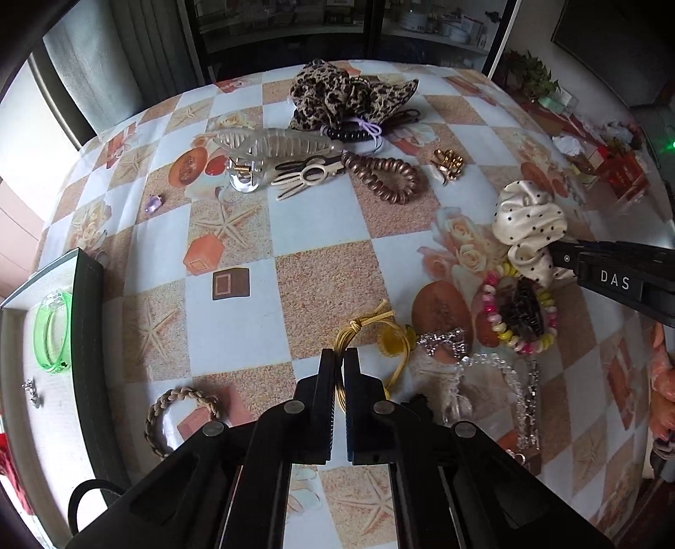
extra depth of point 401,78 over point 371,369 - 0.119 m
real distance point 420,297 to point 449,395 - 0.063 m
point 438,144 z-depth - 0.209 m
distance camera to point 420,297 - 0.156 m
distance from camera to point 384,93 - 0.176 m
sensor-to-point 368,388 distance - 0.089 m
